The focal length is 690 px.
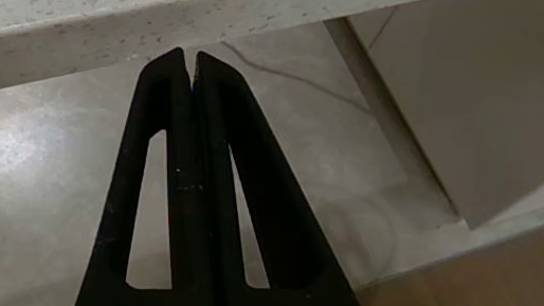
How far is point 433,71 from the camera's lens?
3.928 ft

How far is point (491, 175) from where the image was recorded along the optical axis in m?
1.140

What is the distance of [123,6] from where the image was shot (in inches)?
10.47

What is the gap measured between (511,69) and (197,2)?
0.826 metres

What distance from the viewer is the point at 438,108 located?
1.208 metres

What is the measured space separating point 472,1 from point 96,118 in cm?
64.2

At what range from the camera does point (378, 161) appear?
4.351 ft

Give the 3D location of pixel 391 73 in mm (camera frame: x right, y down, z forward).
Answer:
(209, -147, 1311)

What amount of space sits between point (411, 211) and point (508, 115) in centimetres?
30.4

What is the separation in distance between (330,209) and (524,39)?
1.424 feet

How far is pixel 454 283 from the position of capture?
4.201 feet

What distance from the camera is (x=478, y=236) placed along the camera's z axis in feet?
4.351

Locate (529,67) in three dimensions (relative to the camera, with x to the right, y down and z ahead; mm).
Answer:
(333, -117, 991)

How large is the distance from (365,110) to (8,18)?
1.142 m

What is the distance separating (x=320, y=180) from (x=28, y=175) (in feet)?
1.692

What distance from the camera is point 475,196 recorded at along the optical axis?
46.98 inches

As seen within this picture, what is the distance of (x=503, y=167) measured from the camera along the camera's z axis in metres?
1.107

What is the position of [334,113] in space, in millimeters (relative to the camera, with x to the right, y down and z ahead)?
(113, -77, 1337)
